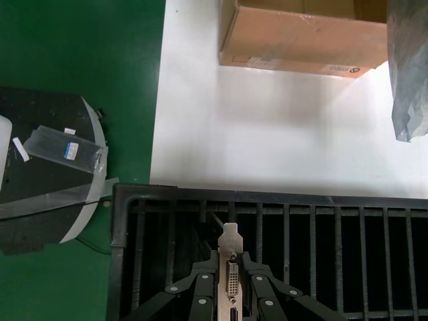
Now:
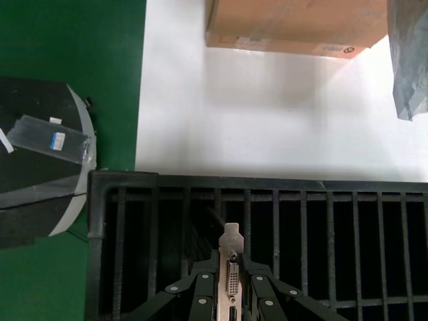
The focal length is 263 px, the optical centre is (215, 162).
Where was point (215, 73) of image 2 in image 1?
[227, 90]
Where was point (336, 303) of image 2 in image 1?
[343, 315]
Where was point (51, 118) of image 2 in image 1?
[65, 129]
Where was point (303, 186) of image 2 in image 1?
[313, 201]
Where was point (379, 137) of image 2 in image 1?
[384, 153]
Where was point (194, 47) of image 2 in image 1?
[208, 66]
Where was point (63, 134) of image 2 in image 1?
[76, 144]
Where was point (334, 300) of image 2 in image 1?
[341, 312]
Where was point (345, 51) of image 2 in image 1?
[351, 71]
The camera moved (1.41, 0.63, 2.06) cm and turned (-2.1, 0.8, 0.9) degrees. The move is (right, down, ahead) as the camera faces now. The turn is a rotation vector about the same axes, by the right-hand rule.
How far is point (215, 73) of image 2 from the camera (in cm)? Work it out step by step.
In image 1: (227, 90)
Lens distortion: small
Without the rotation = (227, 90) rotated by (2.1, -0.8, -0.9) degrees = (222, 79)
Parallax in x = 222 - 215 = 7 px, too small to triangulate
Depth by eye ~ 46.4 cm
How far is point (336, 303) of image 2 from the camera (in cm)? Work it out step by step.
In image 1: (343, 315)
Lens distortion: small
Without the rotation = (343, 315) rotated by (2.1, -0.8, -0.9) degrees = (338, 299)
Parallax in y = 299 - 303 = -4 px, too small to triangulate
Depth by eye ~ 34.1 cm
